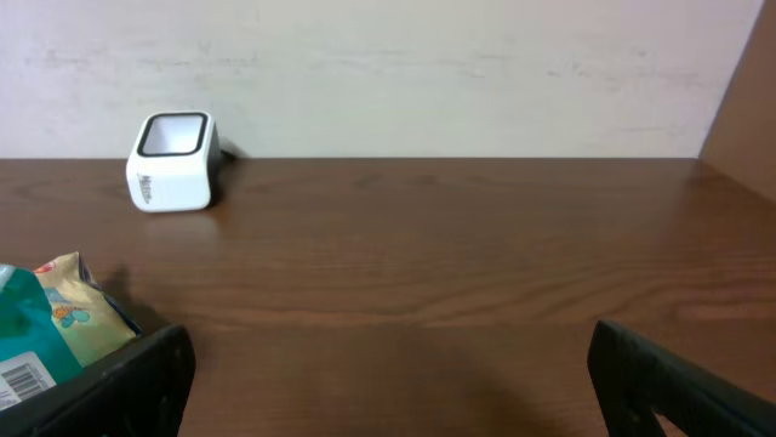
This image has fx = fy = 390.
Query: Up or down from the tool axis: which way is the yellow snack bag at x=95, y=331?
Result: Down
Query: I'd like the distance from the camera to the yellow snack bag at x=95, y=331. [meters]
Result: 0.248 metres
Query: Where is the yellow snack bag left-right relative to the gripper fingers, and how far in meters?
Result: Left 0.185 metres
